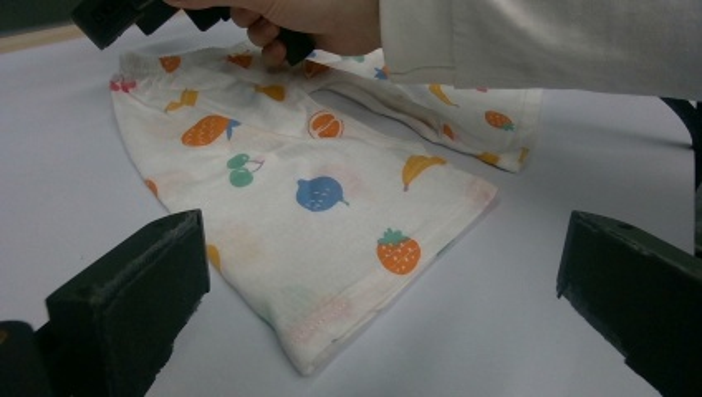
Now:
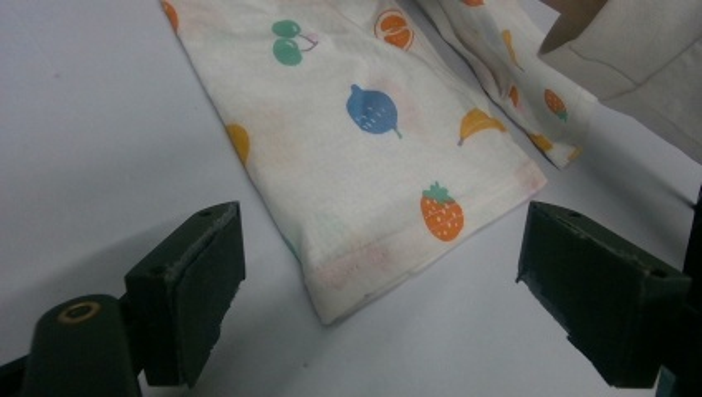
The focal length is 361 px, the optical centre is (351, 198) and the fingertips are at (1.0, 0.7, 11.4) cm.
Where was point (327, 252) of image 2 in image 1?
[294, 316]
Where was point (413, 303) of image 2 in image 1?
[387, 337]
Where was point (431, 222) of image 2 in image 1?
[388, 263]
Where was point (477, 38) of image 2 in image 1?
[402, 101]
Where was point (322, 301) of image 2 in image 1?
[295, 357]
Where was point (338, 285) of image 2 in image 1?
[306, 339]
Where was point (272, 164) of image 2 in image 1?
[239, 264]
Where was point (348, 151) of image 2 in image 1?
[303, 232]
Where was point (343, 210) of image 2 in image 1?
[305, 279]
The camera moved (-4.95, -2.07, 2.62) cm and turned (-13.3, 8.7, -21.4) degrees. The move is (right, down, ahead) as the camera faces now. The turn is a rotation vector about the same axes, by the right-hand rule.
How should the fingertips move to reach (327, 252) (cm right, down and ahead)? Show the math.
Match in image 1: (294, 316)
Lens distortion: small
With the camera's turn undone = (294, 316) rotated by (13.3, -8.7, 21.4) degrees = (216, 194)
Disparity in x = 216 - 327 = -111 px
Pixels from centre = 216 - 351 = -135 px
Depth = (focal length * move right - pixels from centre * move ahead) / disparity = (361 * (-4.95) - (-135) * 2.62) / (-111) = (-1786.95 - (-353.7)) / (-111) = -1433.25 / (-111) = 12.9 cm
Right of the camera = (x - centre x) * depth / focal length = (327 - 351) * 12.9 / 361 = -0.9 cm
Down from the camera = (y - centre y) * depth / focal length = (252 - 198) * 12.9 / 361 = 1.9 cm
From the fingertips = (right, down, depth) - fingertips = (-0.9, 1.9, 12.9) - (1.0, 0.7, 11.4) = (-1.9, 1.2, 1.5) cm
Between the fingers? maybe
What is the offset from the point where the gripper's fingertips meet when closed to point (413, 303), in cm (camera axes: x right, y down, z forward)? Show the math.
Match in image 1: (387, 337)
Lens distortion: small
With the camera's turn undone = (387, 337) rotated by (13.3, -8.7, 21.4) degrees = (297, 243)
Disparity in x = 297 - 413 = -116 px
Pixels from centre = 297 - 351 = -54 px
Depth = (focal length * move right - pixels from centre * move ahead) / disparity = (361 * (-4.95) - (-54) * 2.62) / (-116) = (-1786.95 - (-141.48)) / (-116) = -1645.47 / (-116) = 14.2 cm
Right of the camera = (x - centre x) * depth / focal length = (413 - 351) * 14.2 / 361 = 2.4 cm
Down from the camera = (y - centre y) * depth / focal length = (303 - 198) * 14.2 / 361 = 4.1 cm
From the fingertips = (right, down, depth) - fingertips = (2.4, 4.1, 14.2) - (1.0, 0.7, 11.4) = (1.4, 3.4, 2.8) cm
Between the fingers? no
